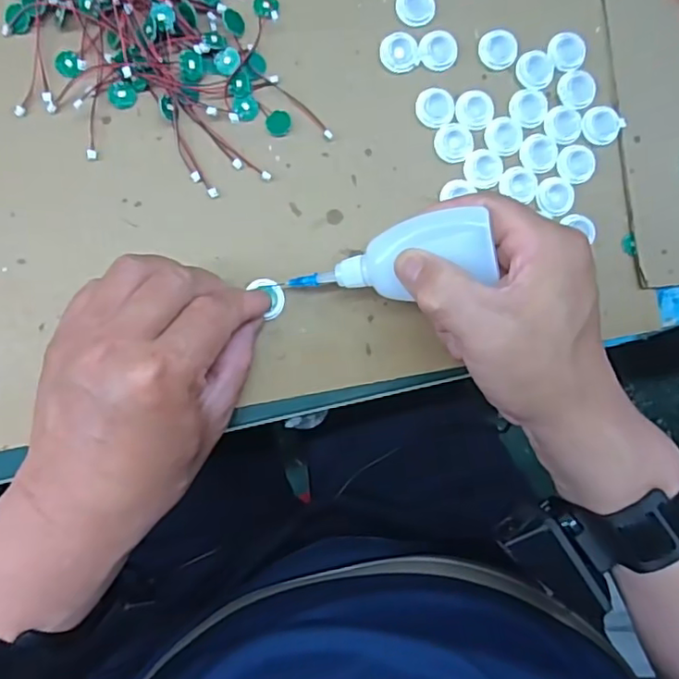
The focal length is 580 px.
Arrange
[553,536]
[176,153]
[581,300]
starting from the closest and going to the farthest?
[581,300] < [553,536] < [176,153]

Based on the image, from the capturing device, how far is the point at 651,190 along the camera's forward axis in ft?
1.153

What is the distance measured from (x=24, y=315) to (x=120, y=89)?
13.7cm

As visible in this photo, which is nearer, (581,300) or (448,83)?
(581,300)

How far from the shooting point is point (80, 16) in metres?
0.316

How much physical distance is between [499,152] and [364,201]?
0.284 ft

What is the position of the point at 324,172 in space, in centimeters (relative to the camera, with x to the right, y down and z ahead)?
(-0.9, -9.7, 33.9)

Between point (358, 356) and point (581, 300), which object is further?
point (358, 356)

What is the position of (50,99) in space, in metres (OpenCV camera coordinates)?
(-0.160, -0.133, 0.323)

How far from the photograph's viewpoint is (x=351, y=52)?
345 mm

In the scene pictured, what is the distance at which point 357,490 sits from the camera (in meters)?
0.474

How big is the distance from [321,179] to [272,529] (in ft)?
0.924

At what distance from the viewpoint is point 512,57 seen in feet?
1.143

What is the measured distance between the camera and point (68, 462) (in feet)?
0.872

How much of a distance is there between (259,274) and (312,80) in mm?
118

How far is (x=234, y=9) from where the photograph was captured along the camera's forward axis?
33.4cm

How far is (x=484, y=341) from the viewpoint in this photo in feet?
0.852

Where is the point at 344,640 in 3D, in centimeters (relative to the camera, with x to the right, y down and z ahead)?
(0.3, 15.7, 30.4)

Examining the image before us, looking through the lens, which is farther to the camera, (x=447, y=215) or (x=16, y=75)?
(x=16, y=75)

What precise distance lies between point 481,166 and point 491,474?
0.224m

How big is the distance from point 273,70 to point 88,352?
19.5cm

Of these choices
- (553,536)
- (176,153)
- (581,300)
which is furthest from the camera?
(176,153)

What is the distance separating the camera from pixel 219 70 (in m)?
0.332
